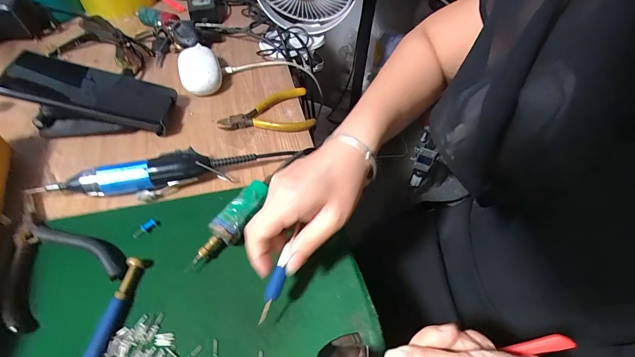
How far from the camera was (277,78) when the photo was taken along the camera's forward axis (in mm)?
484

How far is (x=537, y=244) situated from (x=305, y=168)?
251mm

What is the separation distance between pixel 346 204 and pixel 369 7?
924 millimetres

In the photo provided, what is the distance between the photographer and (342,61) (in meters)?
1.407

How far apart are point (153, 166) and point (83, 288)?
0.126m

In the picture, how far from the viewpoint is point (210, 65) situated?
44.8cm

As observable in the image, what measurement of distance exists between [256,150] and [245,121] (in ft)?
0.137

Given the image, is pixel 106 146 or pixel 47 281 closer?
pixel 47 281

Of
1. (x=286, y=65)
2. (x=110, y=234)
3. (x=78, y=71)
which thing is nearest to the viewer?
(x=110, y=234)

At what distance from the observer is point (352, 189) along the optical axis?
0.814ft

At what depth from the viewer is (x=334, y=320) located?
0.268 m

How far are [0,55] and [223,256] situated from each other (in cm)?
52.6

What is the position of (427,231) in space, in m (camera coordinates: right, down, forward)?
(0.161, 0.078, 0.469)

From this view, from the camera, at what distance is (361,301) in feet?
0.905

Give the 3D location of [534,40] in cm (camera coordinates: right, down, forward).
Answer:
(13.3, -8.5, 19.8)

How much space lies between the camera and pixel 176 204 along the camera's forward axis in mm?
342

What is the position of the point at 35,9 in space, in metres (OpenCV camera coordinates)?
(-0.451, -0.271, 0.515)

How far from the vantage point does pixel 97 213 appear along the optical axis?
1.081 feet

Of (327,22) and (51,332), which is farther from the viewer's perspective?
(327,22)

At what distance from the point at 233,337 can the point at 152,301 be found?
0.256ft

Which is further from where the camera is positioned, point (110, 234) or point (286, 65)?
point (286, 65)

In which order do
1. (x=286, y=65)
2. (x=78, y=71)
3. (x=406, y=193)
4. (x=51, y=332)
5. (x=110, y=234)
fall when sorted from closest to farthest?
(x=51, y=332) < (x=110, y=234) < (x=78, y=71) < (x=286, y=65) < (x=406, y=193)

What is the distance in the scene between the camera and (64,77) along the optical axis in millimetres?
367
